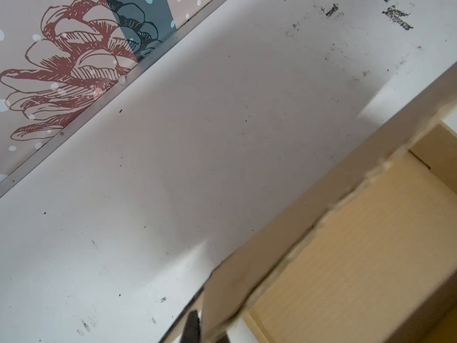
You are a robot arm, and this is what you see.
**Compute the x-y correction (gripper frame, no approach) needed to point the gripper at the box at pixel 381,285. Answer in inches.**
Shift 7.8 in to the right and 5.0 in down.

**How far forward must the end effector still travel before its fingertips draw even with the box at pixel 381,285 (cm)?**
12.9 cm forward.

